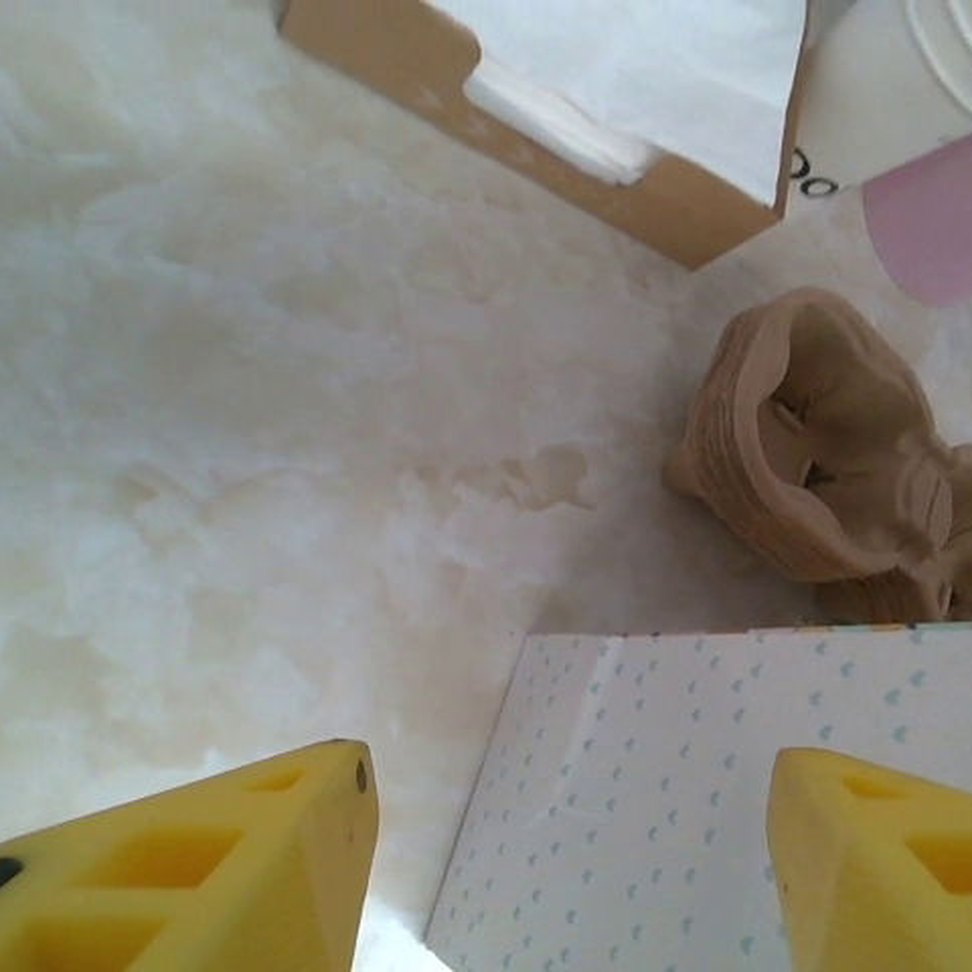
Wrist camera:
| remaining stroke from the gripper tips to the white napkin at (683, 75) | 0.308 m |
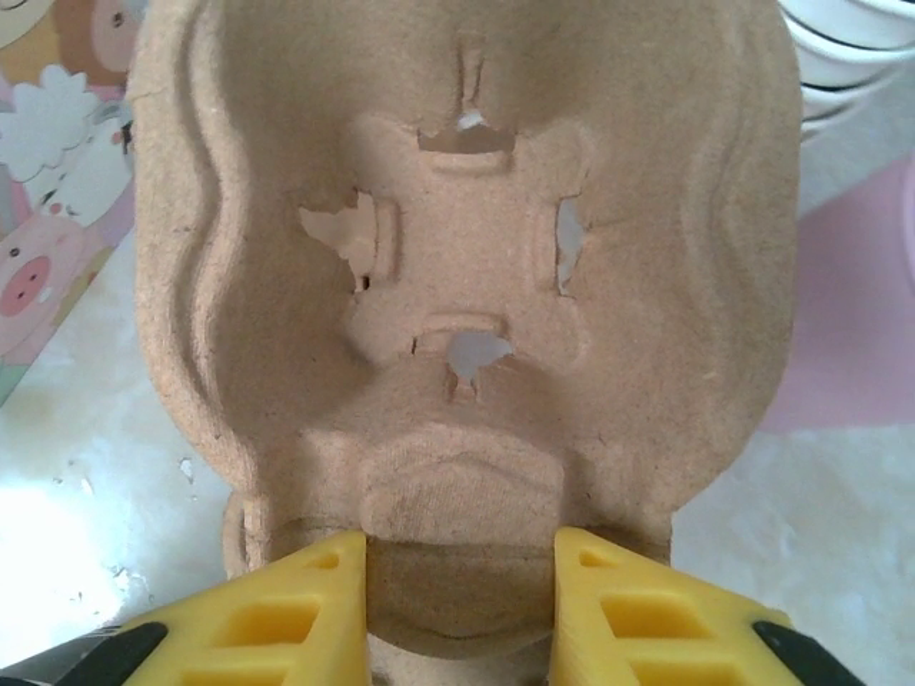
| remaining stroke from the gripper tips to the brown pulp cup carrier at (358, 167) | 0.061 m |
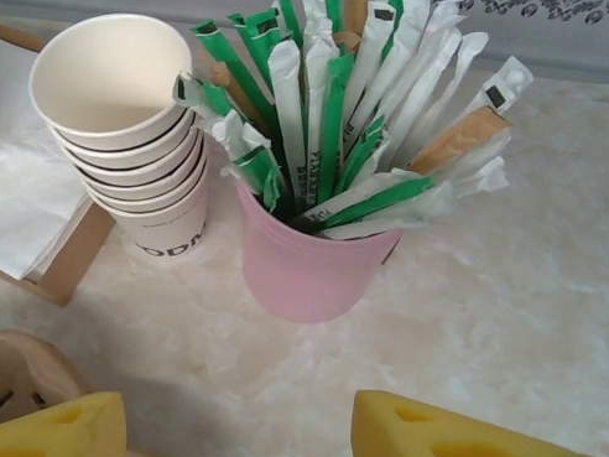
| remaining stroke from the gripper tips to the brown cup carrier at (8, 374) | 0.190 m |
